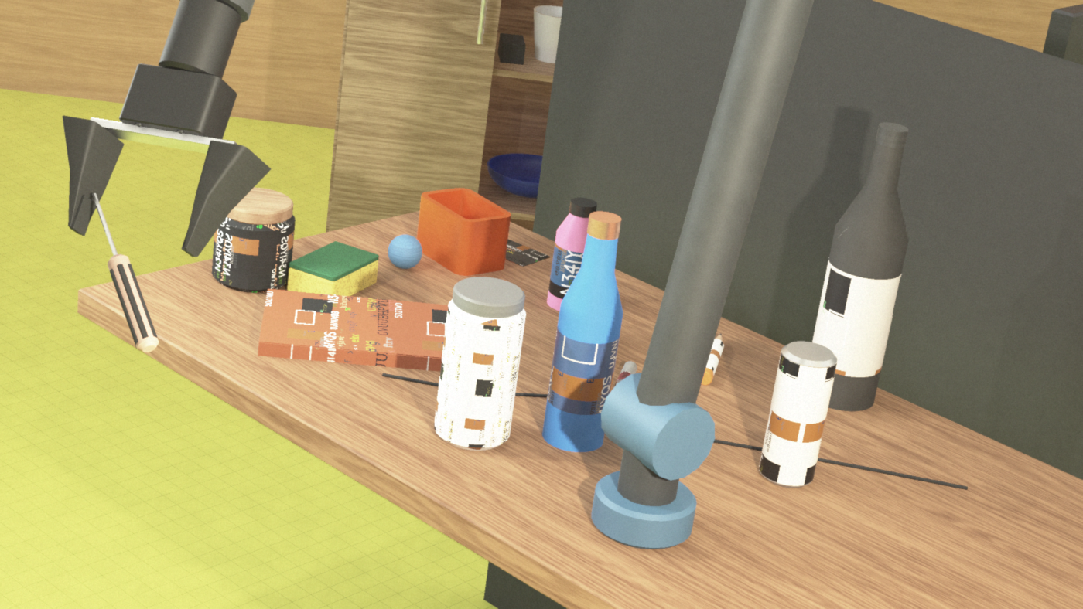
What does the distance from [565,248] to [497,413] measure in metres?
0.375

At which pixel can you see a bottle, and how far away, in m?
(585, 344), 1.815 m

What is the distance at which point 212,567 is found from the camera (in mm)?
2830

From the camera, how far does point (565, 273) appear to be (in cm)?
215.9

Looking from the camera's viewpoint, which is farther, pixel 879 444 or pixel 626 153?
pixel 626 153

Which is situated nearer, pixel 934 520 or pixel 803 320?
pixel 934 520

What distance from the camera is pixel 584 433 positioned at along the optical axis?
1.852 metres

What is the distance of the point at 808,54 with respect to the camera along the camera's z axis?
2.254 metres

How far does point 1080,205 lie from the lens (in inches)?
80.94

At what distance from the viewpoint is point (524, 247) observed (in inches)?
92.31

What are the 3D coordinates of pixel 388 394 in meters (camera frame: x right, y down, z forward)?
(-0.152, 0.090, 1.923)

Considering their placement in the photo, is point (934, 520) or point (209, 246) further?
point (209, 246)

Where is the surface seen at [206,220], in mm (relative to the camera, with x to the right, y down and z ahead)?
(-228, -57, 1312)

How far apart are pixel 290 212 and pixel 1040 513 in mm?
849

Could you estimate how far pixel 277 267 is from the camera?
211.0 cm

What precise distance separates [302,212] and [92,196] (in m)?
2.877

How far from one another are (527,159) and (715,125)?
7.067ft

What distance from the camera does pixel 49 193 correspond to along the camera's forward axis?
162.86 inches
